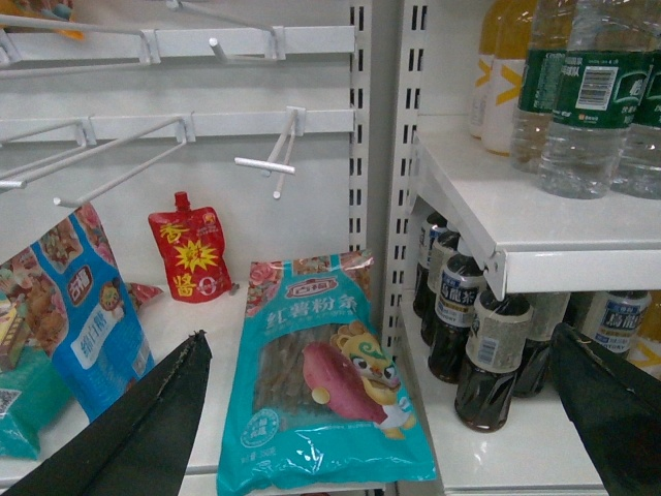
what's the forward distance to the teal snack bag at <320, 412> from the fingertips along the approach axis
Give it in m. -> 0.200
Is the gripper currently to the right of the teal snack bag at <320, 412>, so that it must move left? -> Yes.
